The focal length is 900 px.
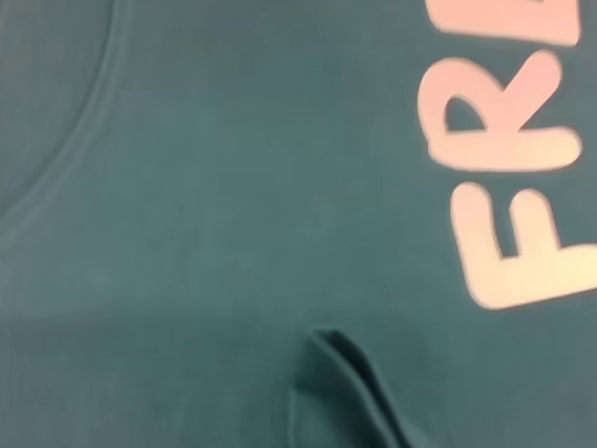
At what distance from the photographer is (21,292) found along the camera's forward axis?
195 mm

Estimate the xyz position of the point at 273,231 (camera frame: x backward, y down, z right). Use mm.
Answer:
(-221, 2, -6)

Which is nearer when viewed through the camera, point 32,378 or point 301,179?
point 32,378

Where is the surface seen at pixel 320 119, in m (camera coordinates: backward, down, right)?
(-0.234, -0.027, 0.006)

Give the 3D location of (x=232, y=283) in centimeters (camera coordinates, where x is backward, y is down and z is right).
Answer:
(-21.4, 1.4, -1.6)

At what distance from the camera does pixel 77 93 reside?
0.21 metres

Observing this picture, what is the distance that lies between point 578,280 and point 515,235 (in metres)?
0.02

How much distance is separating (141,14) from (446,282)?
0.10 meters

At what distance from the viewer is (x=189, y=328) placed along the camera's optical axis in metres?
0.21

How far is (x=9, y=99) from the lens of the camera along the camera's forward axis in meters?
0.20

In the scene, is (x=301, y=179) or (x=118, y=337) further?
(x=301, y=179)

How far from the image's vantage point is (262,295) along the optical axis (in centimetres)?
21.6

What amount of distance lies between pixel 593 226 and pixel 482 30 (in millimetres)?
64

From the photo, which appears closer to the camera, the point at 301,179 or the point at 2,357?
the point at 2,357

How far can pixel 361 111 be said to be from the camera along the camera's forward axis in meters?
0.24

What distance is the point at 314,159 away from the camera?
0.755ft

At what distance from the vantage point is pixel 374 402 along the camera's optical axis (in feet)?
0.71

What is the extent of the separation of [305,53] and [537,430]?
0.12m

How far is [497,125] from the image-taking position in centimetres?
25.5

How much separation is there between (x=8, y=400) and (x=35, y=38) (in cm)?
8.2

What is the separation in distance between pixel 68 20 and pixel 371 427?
11.9 cm
